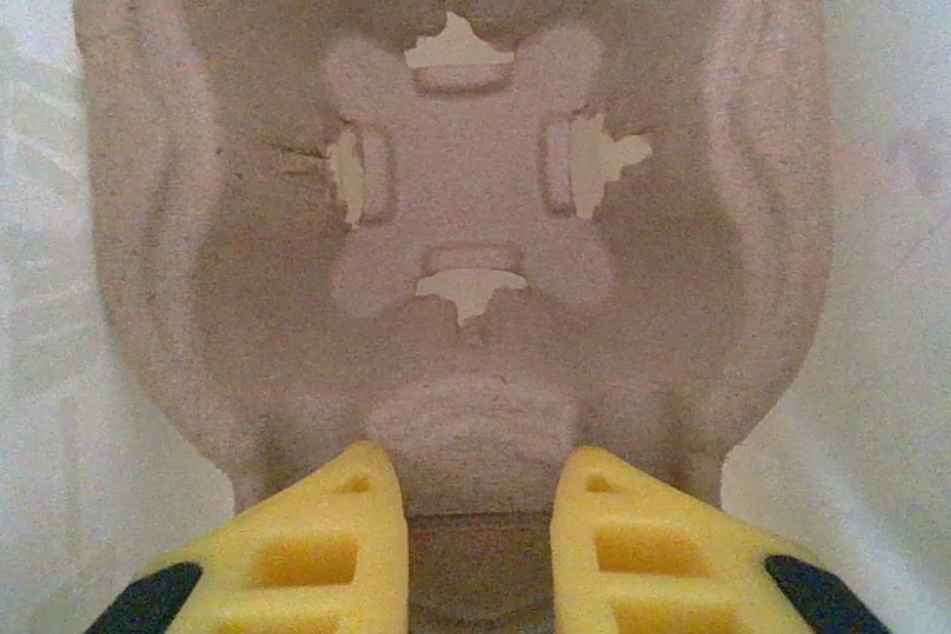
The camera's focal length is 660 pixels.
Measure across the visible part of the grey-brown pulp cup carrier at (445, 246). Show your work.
True size: about 10.7 cm
Endpoints: (97, 246), (830, 246)
Size in pixels = 830 - 97 = 733 px
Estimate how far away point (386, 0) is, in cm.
11.9
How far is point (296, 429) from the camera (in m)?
0.097
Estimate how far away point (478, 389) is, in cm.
9.0
